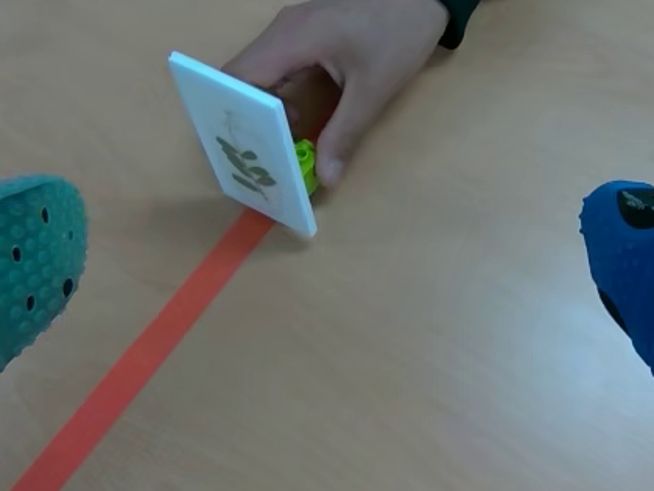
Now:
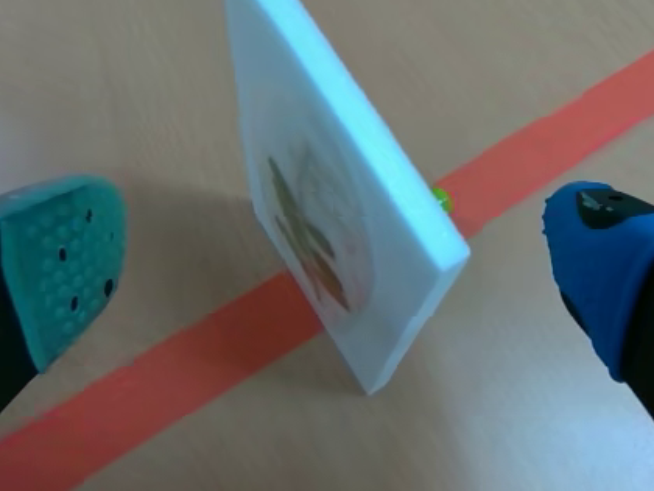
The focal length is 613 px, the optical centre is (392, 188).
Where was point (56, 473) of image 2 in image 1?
[189, 326]
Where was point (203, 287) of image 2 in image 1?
[220, 232]
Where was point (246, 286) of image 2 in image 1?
[240, 223]
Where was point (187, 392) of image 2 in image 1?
[231, 275]
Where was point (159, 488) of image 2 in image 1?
[235, 315]
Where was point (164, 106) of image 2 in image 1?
[168, 164]
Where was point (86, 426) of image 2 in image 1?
[193, 305]
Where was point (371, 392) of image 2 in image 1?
[312, 240]
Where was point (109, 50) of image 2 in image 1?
[130, 150]
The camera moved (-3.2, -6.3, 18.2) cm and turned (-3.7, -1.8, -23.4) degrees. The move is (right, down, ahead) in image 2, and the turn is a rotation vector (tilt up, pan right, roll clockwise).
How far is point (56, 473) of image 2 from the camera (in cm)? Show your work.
Match in image 1: (189, 326)
Lens distortion: small
With the camera's turn undone = (189, 326) rotated by (3.7, 1.8, 23.4) degrees = (182, 199)
Disparity in y = 199 - 473 = -274 px
Pixels from centre = 199 - 188 = 11 px
Depth = (focal length * move down - pixels from centre * move ahead) / disparity = (613 * (-6.3) - 11 * 18.2) / (-274) = (-3861.9 - 200.2) / (-274) = -4062.1 / (-274) = 14.8 cm
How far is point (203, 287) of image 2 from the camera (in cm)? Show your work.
Match in image 1: (220, 232)
Lens distortion: small
With the camera's turn undone = (220, 232) rotated by (3.7, 1.8, 23.4) degrees = (245, 126)
Disparity in y = 126 - 287 = -161 px
Pixels from centre = 126 - 188 = -62 px
Depth = (focal length * move down - pixels from centre * move ahead) / disparity = (613 * (-6.3) - (-62) * 18.2) / (-161) = (-3861.9 - (-1128.4)) / (-161) = -2733.5 / (-161) = 17.0 cm
